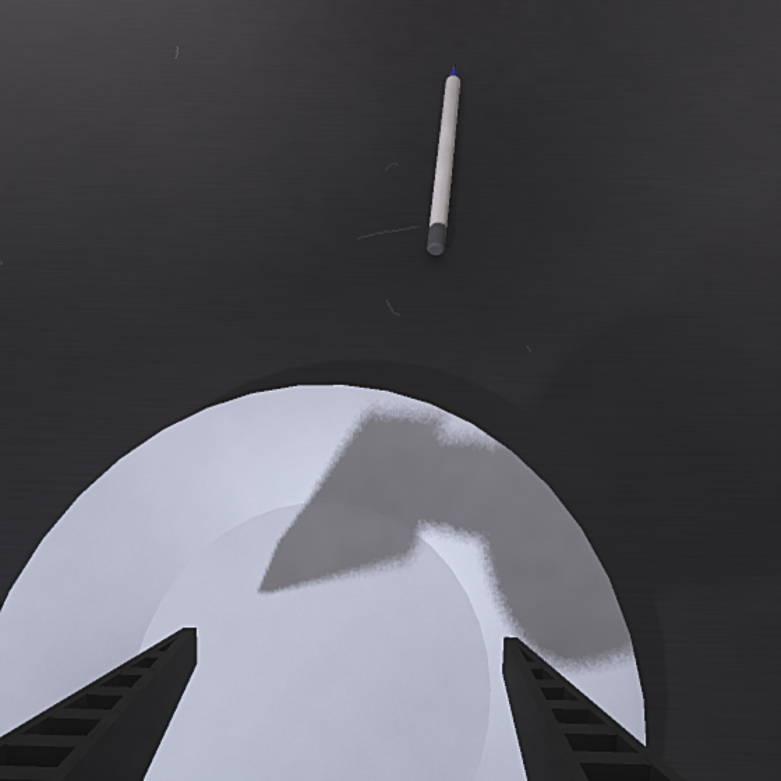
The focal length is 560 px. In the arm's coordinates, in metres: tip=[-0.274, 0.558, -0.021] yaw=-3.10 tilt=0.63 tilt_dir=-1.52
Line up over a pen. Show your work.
Pen: at (444, 166)
Going straight down, the gripper lands at: (354, 655)
Gap right in the image ≈ 0.032 m
Gap up in the image ≈ 0.212 m
Image right, in the arm's axes = (cos(yaw), sin(yaw)) = (cos(-3.10), sin(-3.10)) = (-0.999, -0.042)
Image up, in the arm's axes = (-sin(yaw), cos(yaw)) = (0.042, -0.999)
Move = gap right · image right + gap up · image up = 0.032 · (-0.999, -0.042) + 0.212 · (0.042, -0.999) = (-0.023, -0.213) m
Target = tip + move = (-0.274, 0.558) + (-0.023, -0.213) = (-0.297, 0.345) m
Distance to move = √((-0.023)² + (-0.213)²) = 0.214 m
Lined up already (within 0.02 m)? 0.214 ≥ 0.02, so no
